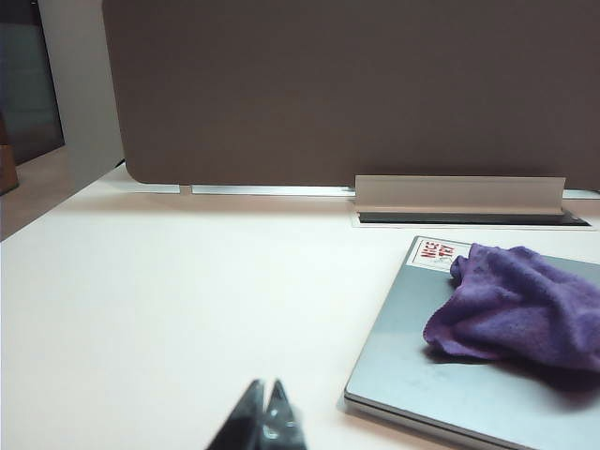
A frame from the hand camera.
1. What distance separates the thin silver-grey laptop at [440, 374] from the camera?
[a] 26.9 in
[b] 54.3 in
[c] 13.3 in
[c] 13.3 in
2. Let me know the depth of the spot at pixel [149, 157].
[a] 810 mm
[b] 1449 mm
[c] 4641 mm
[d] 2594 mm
[a] 810 mm
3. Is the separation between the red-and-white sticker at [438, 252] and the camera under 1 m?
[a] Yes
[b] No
[a] Yes
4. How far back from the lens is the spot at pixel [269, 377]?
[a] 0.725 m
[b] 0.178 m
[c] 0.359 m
[c] 0.359 m
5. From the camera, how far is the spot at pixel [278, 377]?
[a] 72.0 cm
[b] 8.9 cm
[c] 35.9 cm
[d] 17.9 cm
[c] 35.9 cm
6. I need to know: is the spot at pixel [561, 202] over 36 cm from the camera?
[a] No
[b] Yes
[b] Yes
